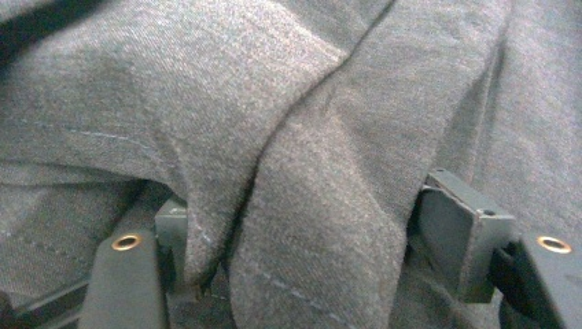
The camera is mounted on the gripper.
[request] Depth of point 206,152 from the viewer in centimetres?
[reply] 7.4
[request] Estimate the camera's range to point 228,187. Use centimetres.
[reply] 7.3
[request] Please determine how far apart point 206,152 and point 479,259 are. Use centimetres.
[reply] 7.0
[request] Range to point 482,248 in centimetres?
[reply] 6.9
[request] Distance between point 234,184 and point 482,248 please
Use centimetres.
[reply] 6.0
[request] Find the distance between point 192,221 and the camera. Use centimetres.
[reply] 7.2
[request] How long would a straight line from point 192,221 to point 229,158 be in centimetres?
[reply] 1.8
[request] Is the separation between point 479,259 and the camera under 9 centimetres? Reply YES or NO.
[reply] YES.
